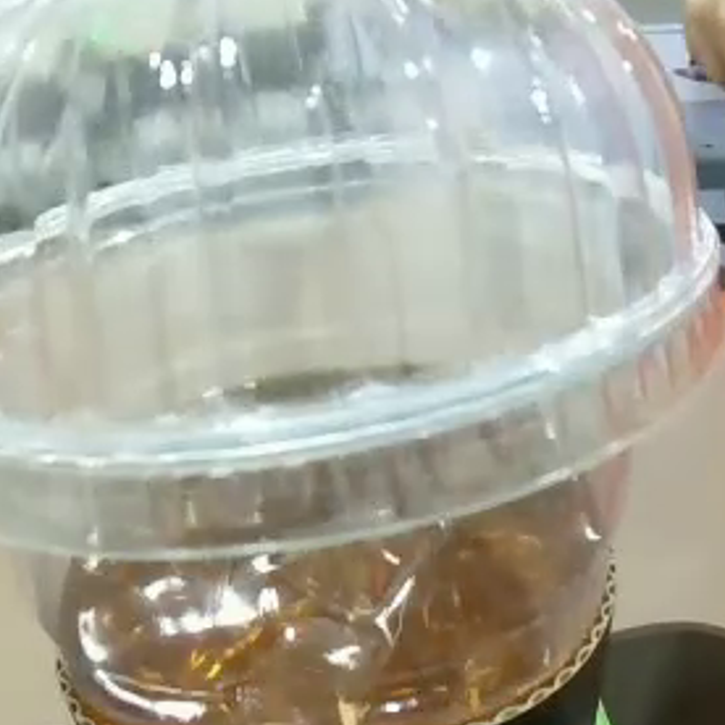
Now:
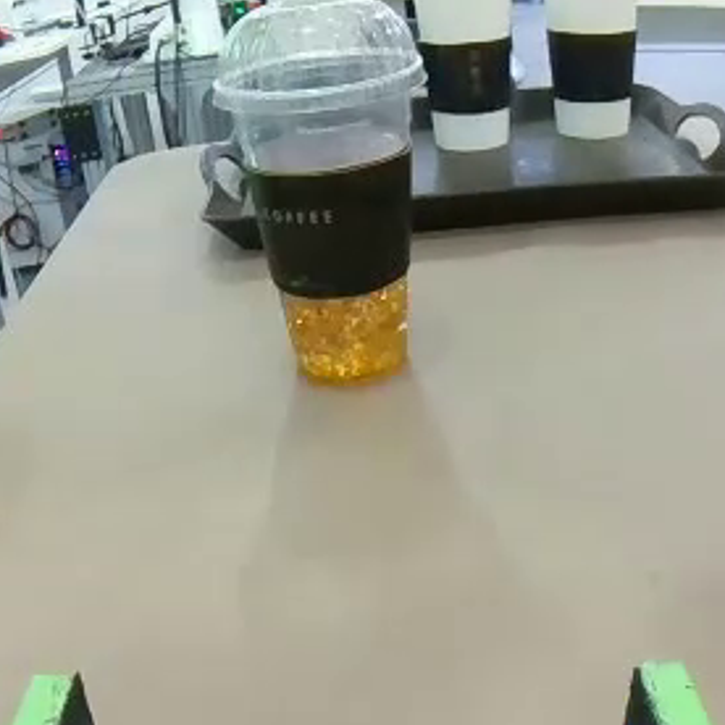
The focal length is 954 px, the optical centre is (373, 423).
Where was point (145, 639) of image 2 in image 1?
out of view
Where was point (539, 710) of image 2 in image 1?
out of view
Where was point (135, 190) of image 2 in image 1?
out of view
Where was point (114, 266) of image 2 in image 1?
out of view
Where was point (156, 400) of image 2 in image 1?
out of view
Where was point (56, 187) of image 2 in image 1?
out of view
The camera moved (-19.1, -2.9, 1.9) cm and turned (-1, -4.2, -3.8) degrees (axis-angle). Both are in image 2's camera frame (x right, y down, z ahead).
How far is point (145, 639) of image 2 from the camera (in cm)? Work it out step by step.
Match in image 1: out of view, so can't triangulate
Depth ≈ 31.9 cm
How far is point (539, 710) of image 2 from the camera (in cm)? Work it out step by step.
Match in image 1: out of view, so can't triangulate
Depth ≈ 27.6 cm
